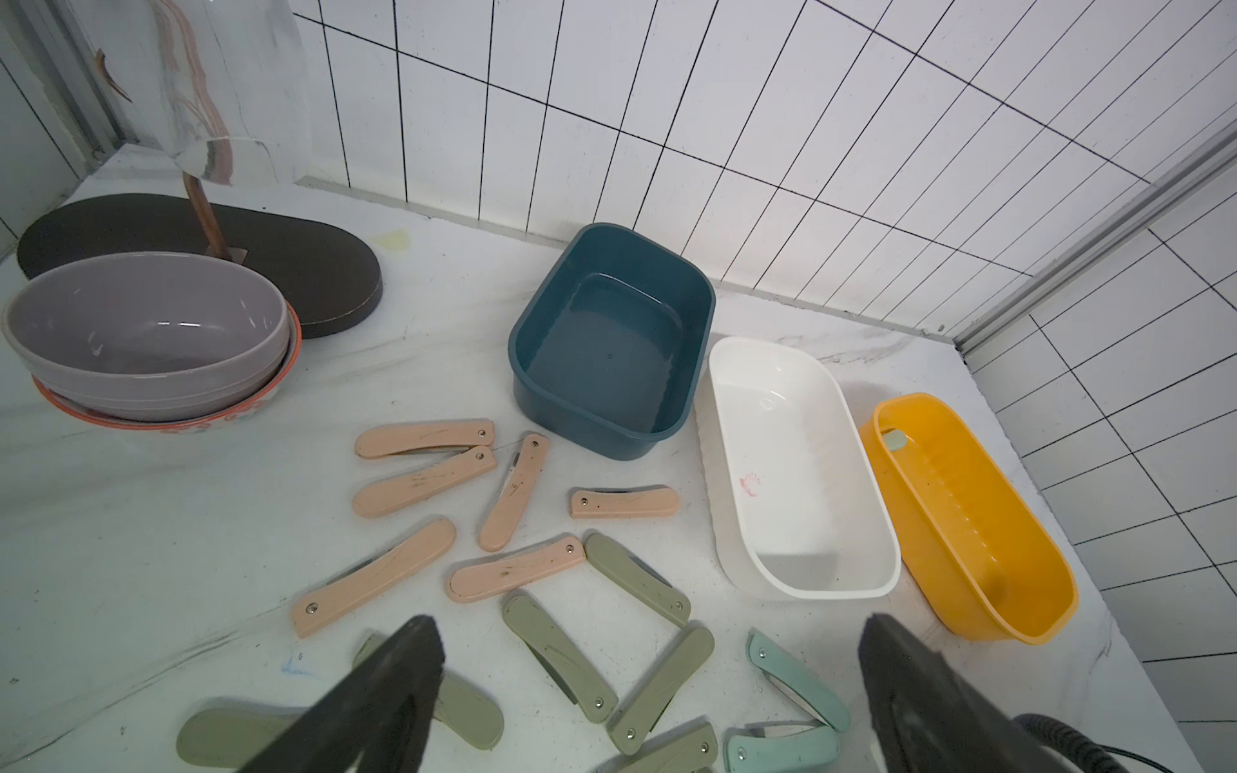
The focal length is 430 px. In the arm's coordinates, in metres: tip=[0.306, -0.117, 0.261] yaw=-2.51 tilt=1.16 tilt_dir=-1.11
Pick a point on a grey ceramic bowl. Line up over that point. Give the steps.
Grey ceramic bowl: at (152, 336)
Where the gripper would land: (495, 707)
Error right in the picture: about -0.258 m
Error up in the picture: about 0.180 m
Picture right, in the arm's axes = (cos(yaw), sin(yaw)) = (cos(-2.51), sin(-2.51)) = (-0.807, -0.590)
Picture up, in the arm's axes = (-sin(yaw), cos(yaw)) = (0.590, -0.807)
Move = error right * picture right + error up * picture up = -0.258 * (-0.807, -0.590) + 0.180 * (0.590, -0.807) = (0.314, 0.007) m
Target = tip + move = (0.306, -0.117) + (0.314, 0.007) = (0.620, -0.110) m
Length of the move = sqrt(0.314^2 + 0.007^2) = 0.314 m
Lined up before the move (within 0.02 m)? 0.314 >= 0.02, so no
